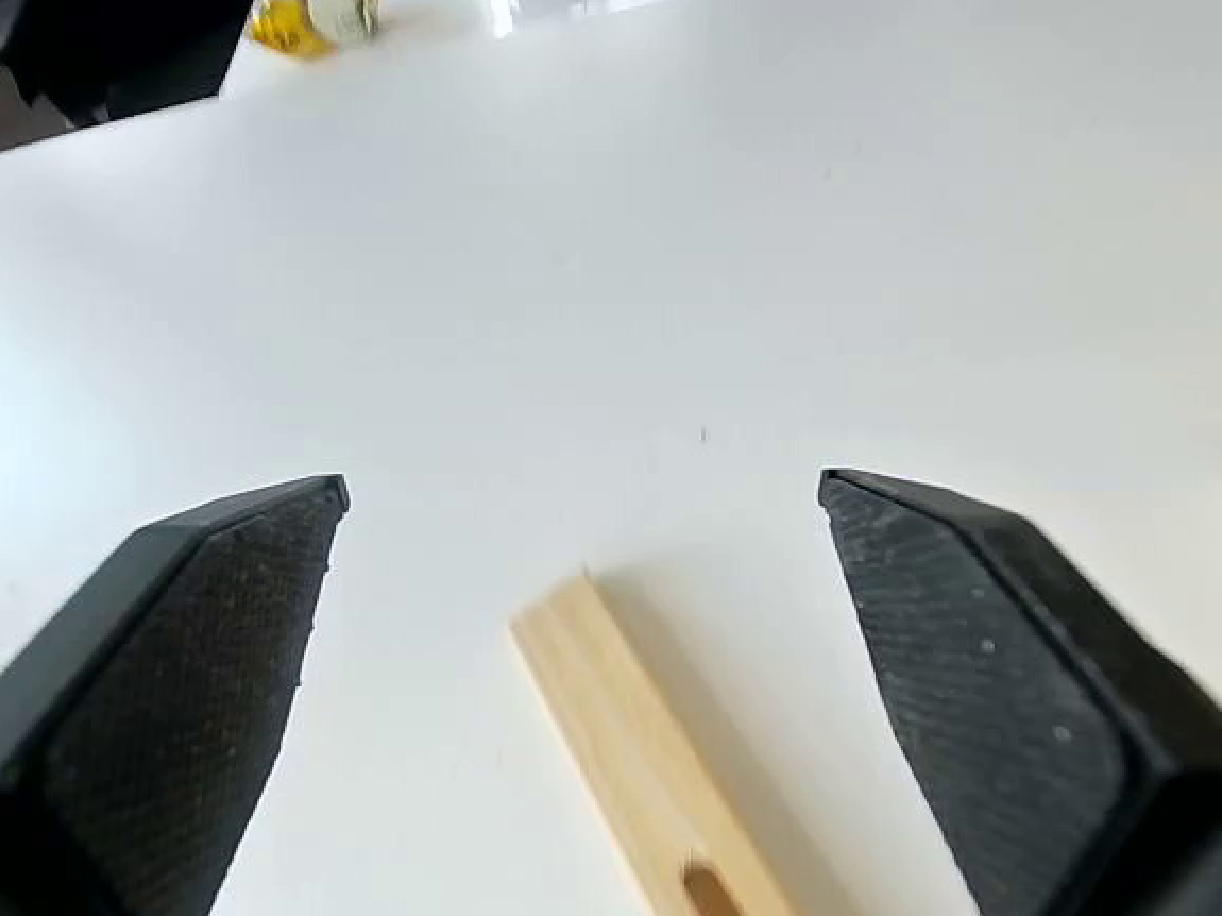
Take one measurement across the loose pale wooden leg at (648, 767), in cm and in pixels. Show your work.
True size ≈ 3.4 cm
Endpoints: (595, 800), (691, 742)
Size in the image = √((691 - 595)² + (800 - 742)²) = 112 px
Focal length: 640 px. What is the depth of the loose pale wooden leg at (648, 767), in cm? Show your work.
Depth = focal length · true size / size in the image = 640 · 3.4 / 112 = 19.4 cm
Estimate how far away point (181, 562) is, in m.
0.065
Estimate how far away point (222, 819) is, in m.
0.068
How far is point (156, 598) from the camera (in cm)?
6.1
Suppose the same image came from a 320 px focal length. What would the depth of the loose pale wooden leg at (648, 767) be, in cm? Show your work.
Depth = focal length · true size / size in the image = 320 · 3.4 / 112 = 9.7 cm
